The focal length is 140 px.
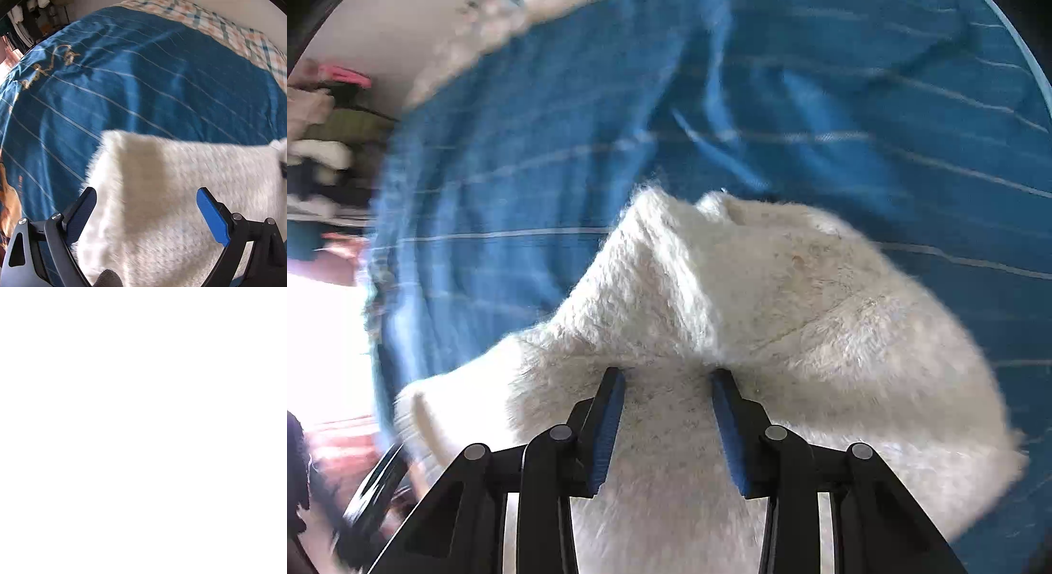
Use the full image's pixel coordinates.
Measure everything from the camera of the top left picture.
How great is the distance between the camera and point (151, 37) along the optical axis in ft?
0.880

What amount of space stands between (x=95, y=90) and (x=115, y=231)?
9.44 inches

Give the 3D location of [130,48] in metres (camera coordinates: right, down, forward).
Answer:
(-0.031, -0.218, 0.254)

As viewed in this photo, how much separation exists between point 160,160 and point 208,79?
0.230 m

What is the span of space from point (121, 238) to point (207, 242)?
12.4cm

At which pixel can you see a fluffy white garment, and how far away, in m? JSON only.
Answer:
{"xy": [166, 188], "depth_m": 0.166}

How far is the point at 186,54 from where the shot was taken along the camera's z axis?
279 millimetres

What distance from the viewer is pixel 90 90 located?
23.6 cm

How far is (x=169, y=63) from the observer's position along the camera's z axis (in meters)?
0.262

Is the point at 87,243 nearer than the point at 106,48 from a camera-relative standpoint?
Yes

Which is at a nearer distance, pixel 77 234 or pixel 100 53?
pixel 77 234

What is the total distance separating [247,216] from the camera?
0.501 feet

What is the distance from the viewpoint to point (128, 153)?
17.5cm

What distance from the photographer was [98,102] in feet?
0.753

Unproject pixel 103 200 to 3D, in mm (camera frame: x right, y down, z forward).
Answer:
(-51, 71, 155)

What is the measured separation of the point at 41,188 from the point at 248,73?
24.29 inches

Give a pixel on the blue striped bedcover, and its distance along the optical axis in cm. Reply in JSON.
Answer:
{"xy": [122, 77], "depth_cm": 24.3}

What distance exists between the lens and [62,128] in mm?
211

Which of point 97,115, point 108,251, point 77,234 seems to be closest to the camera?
point 77,234
